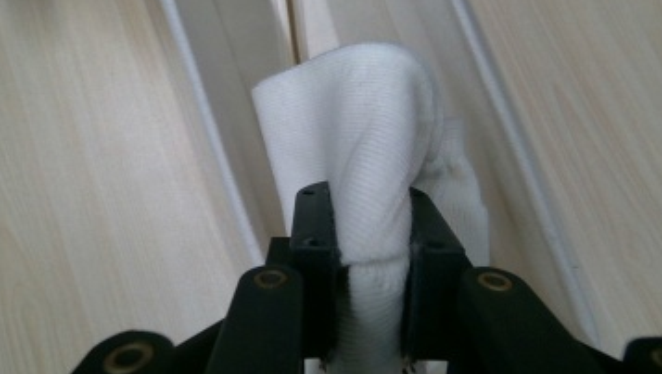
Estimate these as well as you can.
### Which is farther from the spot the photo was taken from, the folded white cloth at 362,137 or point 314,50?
Point 314,50 is more distant.

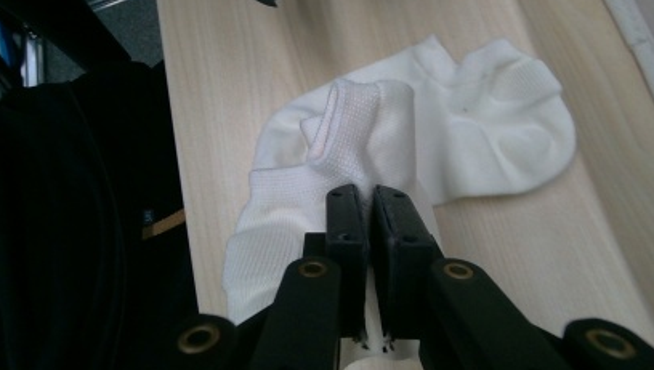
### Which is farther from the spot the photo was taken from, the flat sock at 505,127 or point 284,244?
The flat sock at 505,127 is more distant.

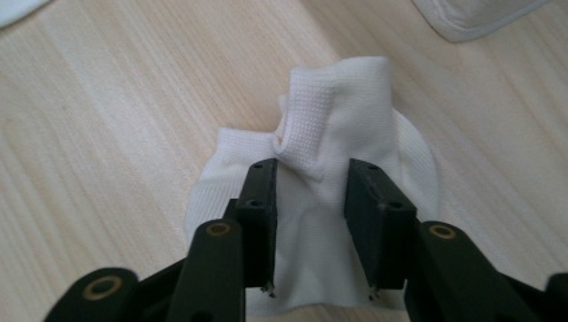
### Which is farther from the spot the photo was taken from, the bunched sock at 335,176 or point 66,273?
Point 66,273 is more distant.

